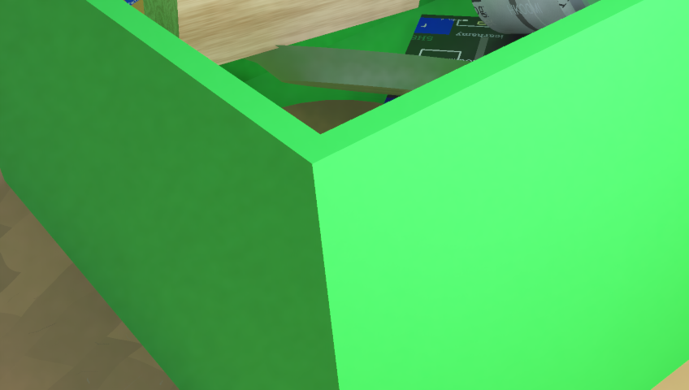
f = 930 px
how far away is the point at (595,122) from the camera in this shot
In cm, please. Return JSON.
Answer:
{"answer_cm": 31.2}
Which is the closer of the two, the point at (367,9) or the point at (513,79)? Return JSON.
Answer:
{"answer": "point at (513,79)"}
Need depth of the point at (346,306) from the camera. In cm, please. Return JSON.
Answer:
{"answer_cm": 27.4}
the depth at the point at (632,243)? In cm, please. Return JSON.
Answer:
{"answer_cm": 36.8}
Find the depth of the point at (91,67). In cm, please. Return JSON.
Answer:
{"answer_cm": 36.0}
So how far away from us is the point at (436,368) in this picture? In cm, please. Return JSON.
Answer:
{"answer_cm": 32.0}
